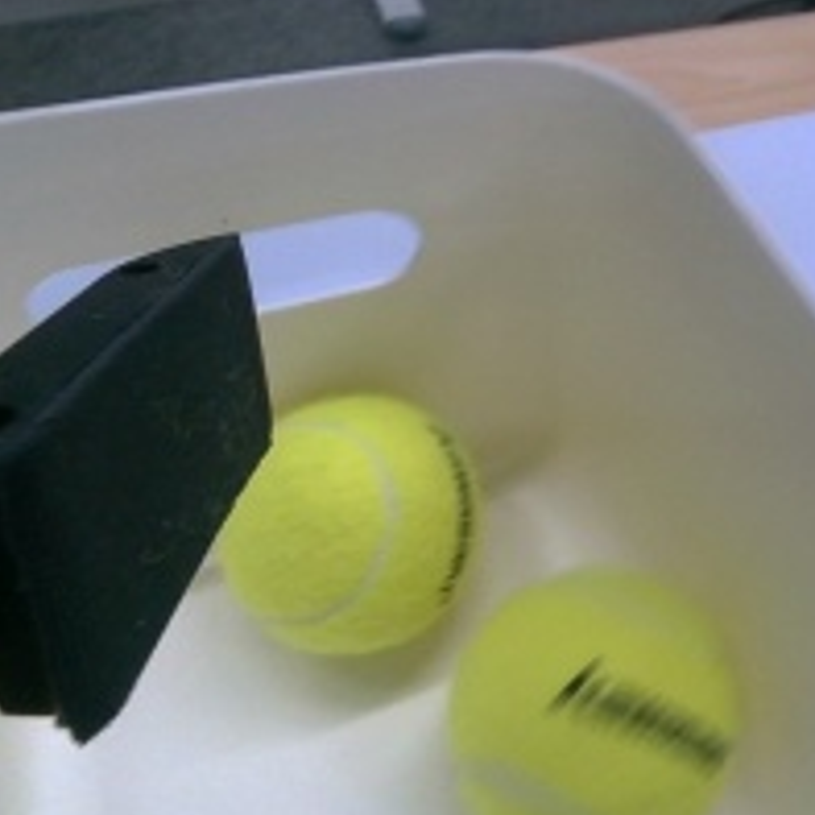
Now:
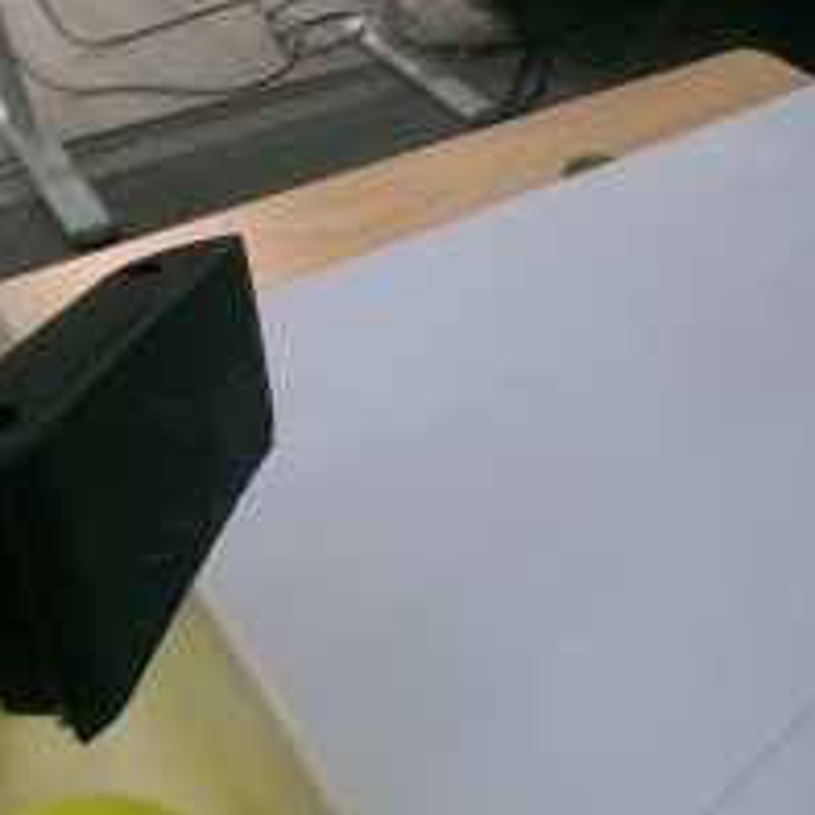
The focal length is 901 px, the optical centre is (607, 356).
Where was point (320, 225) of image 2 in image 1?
[731, 74]
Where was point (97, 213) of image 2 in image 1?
[411, 5]
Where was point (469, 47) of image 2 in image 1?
out of view
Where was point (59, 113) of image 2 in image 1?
out of view
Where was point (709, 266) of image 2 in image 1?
out of view
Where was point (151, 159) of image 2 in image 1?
out of view
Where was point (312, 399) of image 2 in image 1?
hidden
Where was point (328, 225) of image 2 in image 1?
[739, 75]
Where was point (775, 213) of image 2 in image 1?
out of view
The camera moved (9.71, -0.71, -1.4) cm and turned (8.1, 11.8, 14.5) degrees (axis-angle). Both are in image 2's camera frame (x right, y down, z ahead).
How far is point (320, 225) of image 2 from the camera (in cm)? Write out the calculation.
In image 1: (731, 74)
Lens distortion: small
Corrected for the turn = (731, 74) rotated by (-8.1, -11.8, -14.5) degrees = (489, 210)
Disparity in x = 489 − 320 = 169 px
Pixels from centre = 489 − 607 = -118 px
Depth = (focal length × move right − pixels from centre × move ahead) / disparity = (901 × 9.71 − (-118) × (-1.4)) / 169 = (8748.71 − 165.2) / 169 = 8583.51 / 169 = 50.8 cm
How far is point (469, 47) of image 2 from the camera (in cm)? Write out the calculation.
In image 1: out of view, so can't triangulate
Estimated depth ≈ 217.6 cm
